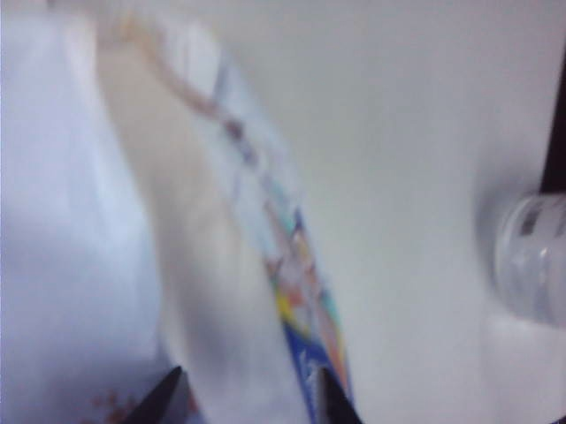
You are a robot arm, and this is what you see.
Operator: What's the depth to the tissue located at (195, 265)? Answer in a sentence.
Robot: It's 16 cm away.
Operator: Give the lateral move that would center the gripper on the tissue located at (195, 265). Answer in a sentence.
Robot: I'd say 3 cm left.
